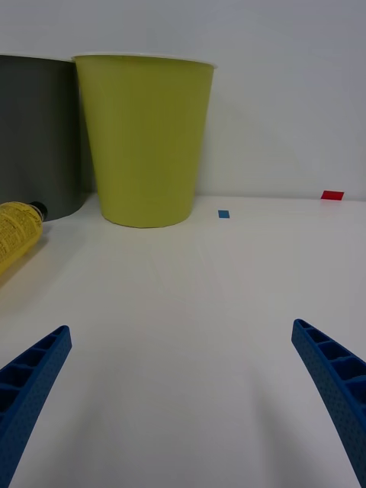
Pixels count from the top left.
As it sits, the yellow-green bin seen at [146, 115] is 0.224 m tall.
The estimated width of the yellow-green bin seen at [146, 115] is 0.165 m.
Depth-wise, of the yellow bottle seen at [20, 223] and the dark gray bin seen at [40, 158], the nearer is the yellow bottle.
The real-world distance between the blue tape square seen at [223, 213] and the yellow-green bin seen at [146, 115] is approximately 0.222 m.
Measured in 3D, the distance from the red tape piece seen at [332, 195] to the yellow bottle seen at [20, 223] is 0.584 m.
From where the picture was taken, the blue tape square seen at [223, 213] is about 0.531 m away.
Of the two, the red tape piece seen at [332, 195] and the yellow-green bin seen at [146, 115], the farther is the red tape piece.
